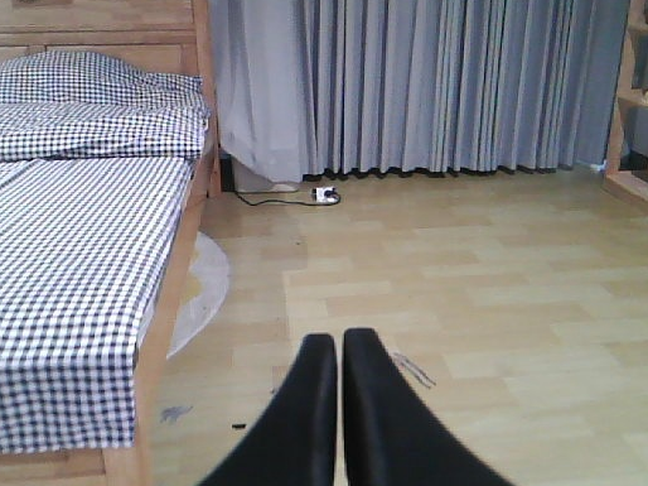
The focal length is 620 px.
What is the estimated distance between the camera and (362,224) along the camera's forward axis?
273.9cm

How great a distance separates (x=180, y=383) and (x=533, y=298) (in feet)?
3.90

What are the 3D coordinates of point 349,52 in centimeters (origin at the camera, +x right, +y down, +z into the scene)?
(12.8, -93.7, 304.1)

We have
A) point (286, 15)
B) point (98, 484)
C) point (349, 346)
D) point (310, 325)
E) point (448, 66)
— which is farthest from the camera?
point (448, 66)

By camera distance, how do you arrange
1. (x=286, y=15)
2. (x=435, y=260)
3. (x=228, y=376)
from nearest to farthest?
(x=228, y=376)
(x=435, y=260)
(x=286, y=15)

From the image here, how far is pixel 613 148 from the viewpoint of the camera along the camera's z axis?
10.258ft

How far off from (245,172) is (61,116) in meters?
1.10

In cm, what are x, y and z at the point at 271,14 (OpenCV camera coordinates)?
(-24.2, -105.9, 287.0)

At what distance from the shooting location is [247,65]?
286.9cm

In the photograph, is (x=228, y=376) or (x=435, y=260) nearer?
(x=228, y=376)

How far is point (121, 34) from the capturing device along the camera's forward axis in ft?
8.90

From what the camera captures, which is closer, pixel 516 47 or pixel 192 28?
pixel 192 28

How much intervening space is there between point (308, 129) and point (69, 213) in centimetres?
182.8

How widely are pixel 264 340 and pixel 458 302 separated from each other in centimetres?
67.1

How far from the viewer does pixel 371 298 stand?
212.3 cm

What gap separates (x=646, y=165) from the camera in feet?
10.51

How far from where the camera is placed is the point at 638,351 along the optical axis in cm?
182.9

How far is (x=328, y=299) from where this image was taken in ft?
6.94

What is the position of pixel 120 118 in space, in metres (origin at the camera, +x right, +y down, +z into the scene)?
(-0.674, -0.415, 2.078)

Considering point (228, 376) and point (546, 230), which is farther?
point (546, 230)

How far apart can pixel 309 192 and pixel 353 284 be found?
101.9cm

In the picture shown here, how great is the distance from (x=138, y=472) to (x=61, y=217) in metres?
0.65

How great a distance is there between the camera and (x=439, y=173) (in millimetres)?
3410
